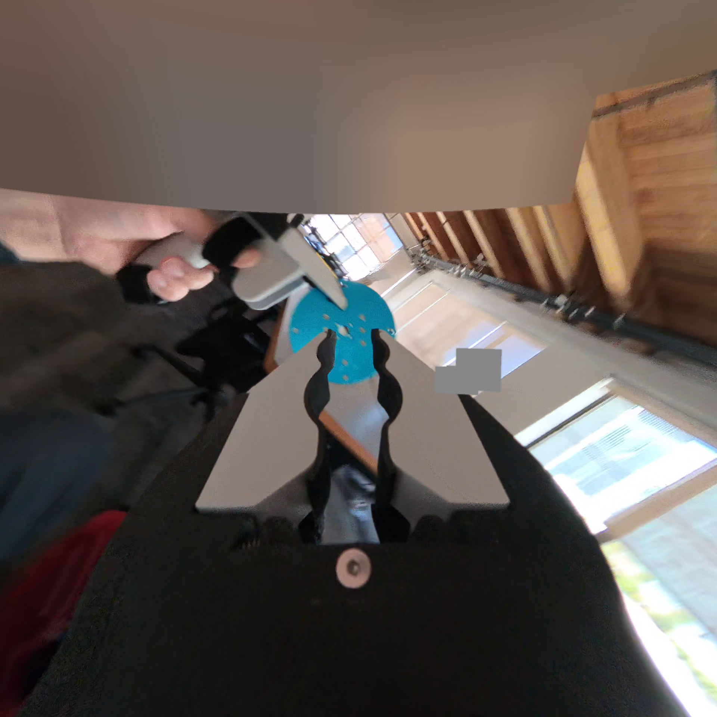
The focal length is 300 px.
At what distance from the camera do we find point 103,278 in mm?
1531

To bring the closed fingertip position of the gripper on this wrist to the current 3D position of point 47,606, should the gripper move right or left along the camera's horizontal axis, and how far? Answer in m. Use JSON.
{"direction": "left", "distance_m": 0.536}

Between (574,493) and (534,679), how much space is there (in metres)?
4.361

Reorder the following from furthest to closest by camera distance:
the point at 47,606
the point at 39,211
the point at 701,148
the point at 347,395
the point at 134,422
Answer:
the point at 701,148 > the point at 134,422 > the point at 347,395 > the point at 47,606 > the point at 39,211

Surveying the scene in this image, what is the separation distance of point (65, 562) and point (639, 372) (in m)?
4.833

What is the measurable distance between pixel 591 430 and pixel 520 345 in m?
1.703

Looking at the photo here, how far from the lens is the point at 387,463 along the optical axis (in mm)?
73

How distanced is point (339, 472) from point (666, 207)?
3.503 meters

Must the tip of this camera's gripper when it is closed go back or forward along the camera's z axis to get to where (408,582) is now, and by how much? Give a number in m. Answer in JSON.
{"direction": "back", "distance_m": 0.105}

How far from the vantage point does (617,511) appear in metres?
3.032

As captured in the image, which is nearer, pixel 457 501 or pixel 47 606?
pixel 457 501

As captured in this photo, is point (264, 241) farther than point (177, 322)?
No

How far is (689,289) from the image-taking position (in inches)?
112.94

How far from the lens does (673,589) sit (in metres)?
2.480

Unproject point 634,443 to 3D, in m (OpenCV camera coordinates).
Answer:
(3.047, 0.935, 3.324)

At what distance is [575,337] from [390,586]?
534.3 centimetres

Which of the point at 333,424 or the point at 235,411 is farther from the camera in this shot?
the point at 333,424

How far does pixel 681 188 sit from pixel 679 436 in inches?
93.93

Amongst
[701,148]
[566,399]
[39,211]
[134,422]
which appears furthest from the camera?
[566,399]

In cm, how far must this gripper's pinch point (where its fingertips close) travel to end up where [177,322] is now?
200.5

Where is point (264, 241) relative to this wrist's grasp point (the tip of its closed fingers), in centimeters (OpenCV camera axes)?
(-6.3, -6.7, 5.3)

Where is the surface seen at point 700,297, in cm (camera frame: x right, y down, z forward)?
(321.3, -57.4, 283.0)

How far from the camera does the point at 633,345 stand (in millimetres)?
3628

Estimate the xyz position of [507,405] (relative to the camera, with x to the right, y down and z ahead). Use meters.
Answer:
(2.109, 0.664, 4.262)

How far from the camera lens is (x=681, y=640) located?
7.509 feet

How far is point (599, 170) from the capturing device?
2.561 meters

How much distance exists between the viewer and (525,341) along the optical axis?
16.311ft
